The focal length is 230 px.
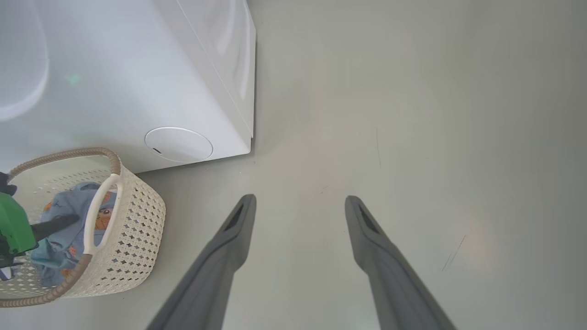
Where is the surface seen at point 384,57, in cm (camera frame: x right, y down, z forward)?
(20.6, -23.5, 49.8)

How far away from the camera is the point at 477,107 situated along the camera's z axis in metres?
0.390

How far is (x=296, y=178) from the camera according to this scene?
0.397 m

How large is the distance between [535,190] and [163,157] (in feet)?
1.938

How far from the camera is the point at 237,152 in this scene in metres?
0.415

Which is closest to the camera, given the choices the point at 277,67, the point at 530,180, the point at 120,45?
the point at 120,45

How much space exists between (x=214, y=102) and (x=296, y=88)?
0.248 meters

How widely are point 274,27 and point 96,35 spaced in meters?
0.532

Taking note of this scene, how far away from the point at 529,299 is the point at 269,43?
69.8 centimetres

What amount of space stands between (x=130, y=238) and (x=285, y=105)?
0.361 metres

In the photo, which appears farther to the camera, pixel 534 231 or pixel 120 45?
pixel 534 231

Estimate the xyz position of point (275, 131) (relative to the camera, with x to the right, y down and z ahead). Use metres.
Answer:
(-0.034, -0.066, 0.460)

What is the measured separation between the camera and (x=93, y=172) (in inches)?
15.40

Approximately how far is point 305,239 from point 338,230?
0.169 feet

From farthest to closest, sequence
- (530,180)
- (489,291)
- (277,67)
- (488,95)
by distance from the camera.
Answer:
1. (277,67)
2. (488,95)
3. (530,180)
4. (489,291)

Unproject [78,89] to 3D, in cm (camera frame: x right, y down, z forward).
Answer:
(-25.9, -9.0, 26.5)

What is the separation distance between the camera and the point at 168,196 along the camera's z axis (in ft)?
1.441

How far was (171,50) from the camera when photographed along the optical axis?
233mm

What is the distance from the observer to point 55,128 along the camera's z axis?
0.321 metres

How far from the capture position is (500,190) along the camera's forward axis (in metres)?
0.316

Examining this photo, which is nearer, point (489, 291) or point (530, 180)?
point (489, 291)

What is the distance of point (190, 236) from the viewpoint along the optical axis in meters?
0.388
